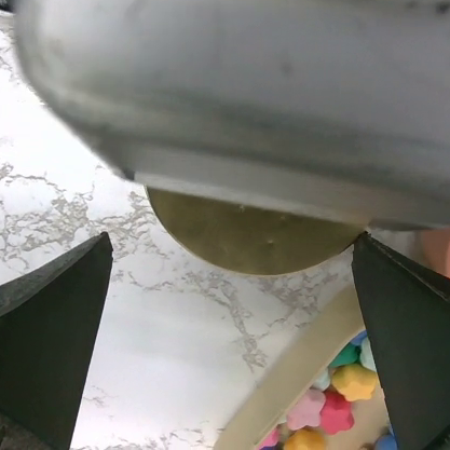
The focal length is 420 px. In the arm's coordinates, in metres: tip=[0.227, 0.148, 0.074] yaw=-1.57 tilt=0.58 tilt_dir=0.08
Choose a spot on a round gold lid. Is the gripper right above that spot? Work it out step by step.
Round gold lid: pixel (241, 239)
Spot straight below the gripper: (230, 251)
Gap right in the image: about 0.004 m
Gap up in the image: about 0.006 m
Image right, in the arm's axes = (cos(yaw), sin(yaw)) = (cos(-1.57), sin(-1.57)) = (0.001, -1.000)
Image up, in the arm's axes = (-sin(yaw), cos(yaw)) = (1.000, 0.001)
Move = gap right * image right + gap up * image up = 0.004 * (0.001, -1.000) + 0.006 * (1.000, 0.001) = (0.006, -0.004) m
Goal = tip + move = (0.227, 0.148) + (0.006, -0.004) = (0.233, 0.144) m
Length of the move = sqrt(0.006^2 + (-0.004)^2) = 0.007 m
Lined up (within 0.02 m)? 0.007 < 0.02, so yes
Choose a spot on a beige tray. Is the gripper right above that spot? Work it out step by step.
Beige tray: pixel (339, 323)
Spot straight below the gripper: (230, 251)
Gap right in the image: about 0.048 m
Gap up in the image: about -0.052 m
Image right, in the arm's axes = (cos(yaw), sin(yaw)) = (cos(-1.57), sin(-1.57)) = (0.001, -1.000)
Image up, in the arm's axes = (-sin(yaw), cos(yaw)) = (1.000, 0.001)
Move = gap right * image right + gap up * image up = 0.048 * (0.001, -1.000) + (-0.052) * (1.000, 0.001) = (-0.052, -0.048) m
Goal = tip + move = (0.227, 0.148) + (-0.052, -0.048) = (0.175, 0.100) m
Length of the move = sqrt((-0.052)^2 + (-0.048)^2) = 0.071 m
Lined up (within 0.02 m)? 0.071 >= 0.02, so no
